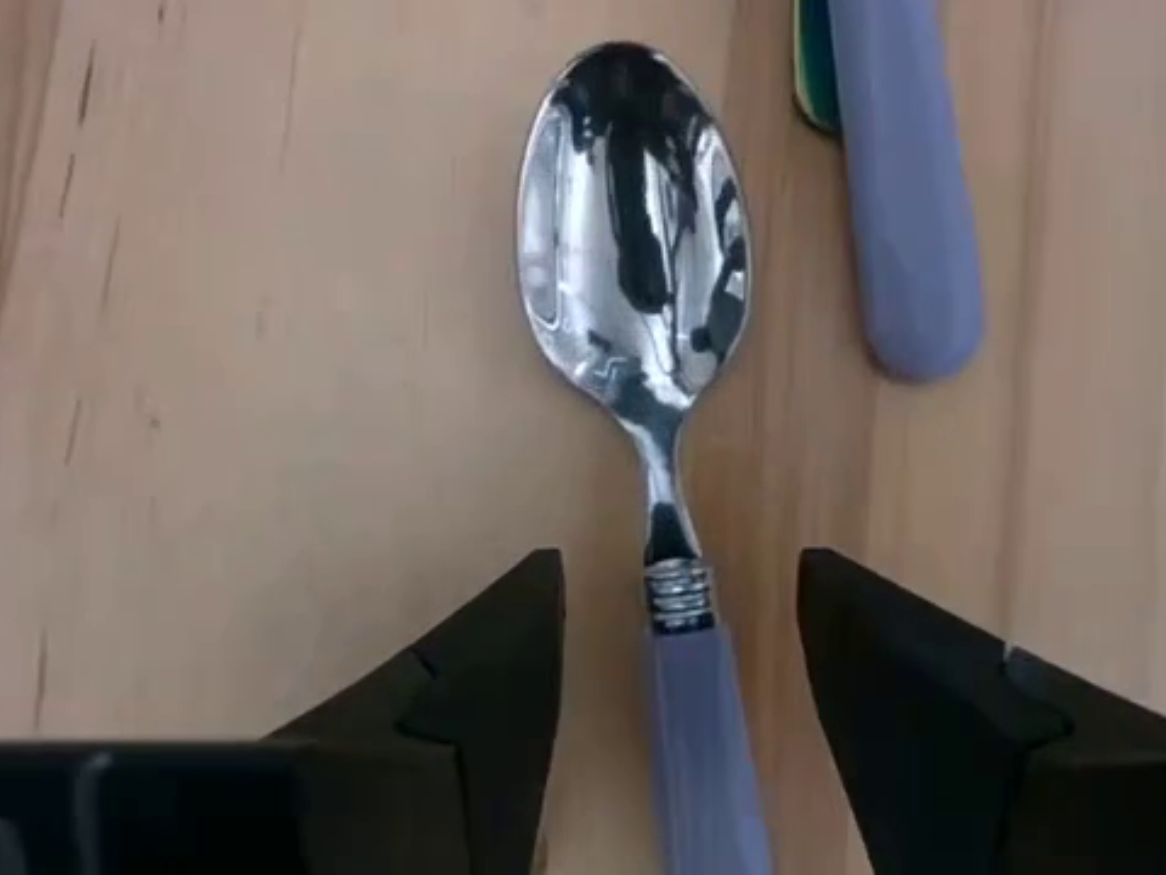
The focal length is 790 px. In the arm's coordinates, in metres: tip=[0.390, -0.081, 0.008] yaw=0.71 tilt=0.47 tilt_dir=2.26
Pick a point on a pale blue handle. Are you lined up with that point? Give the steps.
Pale blue handle: at (703, 761)
Going straight down, the gripper lands at: (690, 572)
Error right in the image ≈ 0.002 m
Error up in the image ≈ -0.027 m
Image right, in the arm's axes = (cos(yaw), sin(yaw)) = (cos(0.71), sin(0.71)) = (0.758, 0.652)
Image up, in the arm's axes = (-sin(yaw), cos(yaw)) = (-0.652, 0.758)
Move = error right × image right + error up × image up = 0.002 × (0.758, 0.652) + (-0.027) × (-0.652, 0.758) = (0.019, -0.019) m
New position = tip + move = (0.390, -0.081) + (0.019, -0.019) = (0.409, -0.100) m
Length of the move = √(0.019² + (-0.019)²) = 0.027 m
Lined up (within 0.02 m)? 0.027 ≥ 0.02, so no
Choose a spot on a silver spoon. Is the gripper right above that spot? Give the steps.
Silver spoon: at (632, 232)
Going straight down, the gripper lands at: (690, 572)
Error right in the image ≈ -0.009 m
Error up in the image ≈ 0.046 m
Image right, in the arm's axes = (cos(yaw), sin(yaw)) = (cos(0.71), sin(0.71)) = (0.758, 0.652)
Image up, in the arm's axes = (-sin(yaw), cos(yaw)) = (-0.652, 0.758)
Move = error right × image right + error up × image up = -0.009 × (0.758, 0.652) + 0.046 × (-0.652, 0.758) = (-0.037, 0.029) m
New position = tip + move = (0.390, -0.081) + (-0.037, 0.029) = (0.353, -0.052) m
Length of the move = √((-0.037)² + 0.029²) = 0.047 m
Lined up (within 0.02 m)? 0.047 ≥ 0.02, so no
